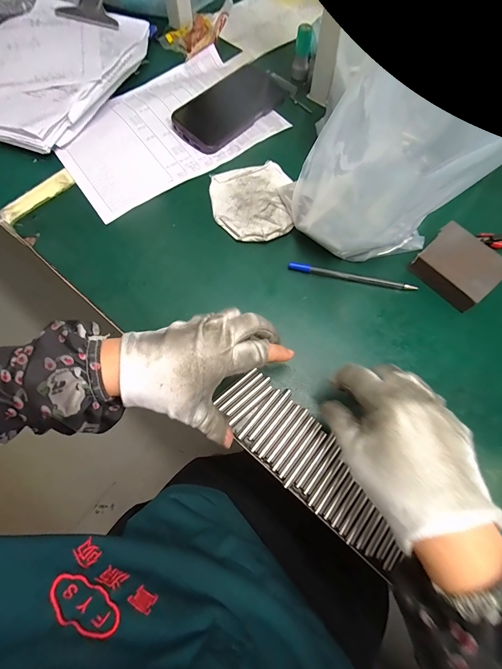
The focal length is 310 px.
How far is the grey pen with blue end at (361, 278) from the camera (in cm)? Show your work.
Endpoints: (288, 265), (417, 290)
Actual size ≈ 14.7 cm
Apparent size = √((417 − 288)² + (290 − 265)²) = 131 px
Distance = focal length × actual size / apparent size = 310 × 14.7 / 131 = 34.8 cm
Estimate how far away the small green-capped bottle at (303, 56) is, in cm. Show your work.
Endpoints: (306, 23), (298, 82)
Actual size ≈ 8.8 cm
Apparent size = √((306 − 298)² + (82 − 23)²) = 60 px
Distance = focal length × actual size / apparent size = 310 × 8.8 / 60 = 45.5 cm
